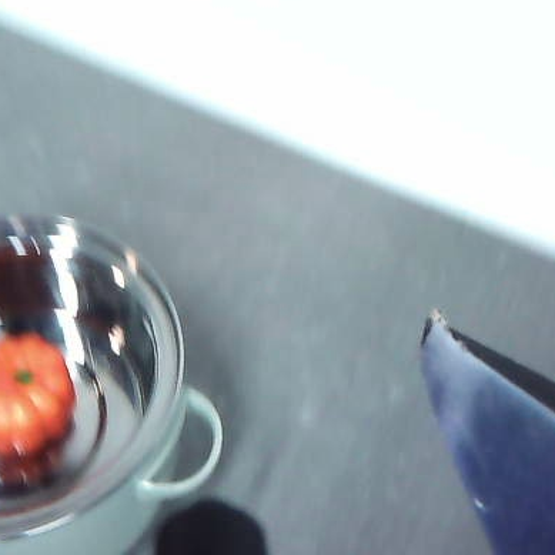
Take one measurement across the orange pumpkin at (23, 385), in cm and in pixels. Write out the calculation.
True span ≈ 8.2 cm
Endpoints: (6, 455), (36, 336)
Span in pixels = √((36 − 6)² + (455 − 336)²) = 123 px
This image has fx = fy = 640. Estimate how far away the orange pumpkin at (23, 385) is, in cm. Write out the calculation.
Depth = focal length × true span / span in pixels = 640 × 8.2 / 123 = 42.7 cm
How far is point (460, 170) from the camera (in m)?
0.737
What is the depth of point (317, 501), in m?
0.512
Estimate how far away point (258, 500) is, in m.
0.508
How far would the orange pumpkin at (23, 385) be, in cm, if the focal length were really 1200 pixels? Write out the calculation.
Depth = focal length × true span / span in pixels = 1200 × 8.2 / 123 = 80.0 cm
